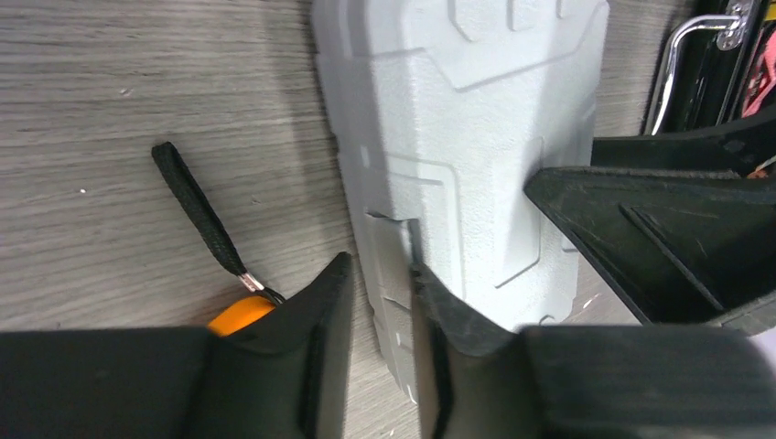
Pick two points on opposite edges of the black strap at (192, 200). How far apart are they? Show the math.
Physical size ≈ 5.1 cm
Opposite edges: (159, 145), (239, 276)
Size in pixels = √((239 − 159)² + (276 − 145)²) = 153 px
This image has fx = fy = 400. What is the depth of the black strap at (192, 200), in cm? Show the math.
Distance = focal length × physical size ÷ size in pixels = 400 × 5.1 ÷ 153 = 13.3 cm
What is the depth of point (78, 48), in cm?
10.8
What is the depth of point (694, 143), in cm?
19.0
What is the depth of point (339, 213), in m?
0.175
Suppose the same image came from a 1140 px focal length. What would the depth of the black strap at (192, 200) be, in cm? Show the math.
Distance = focal length × physical size ÷ size in pixels = 1140 × 5.1 ÷ 153 = 38.0 cm
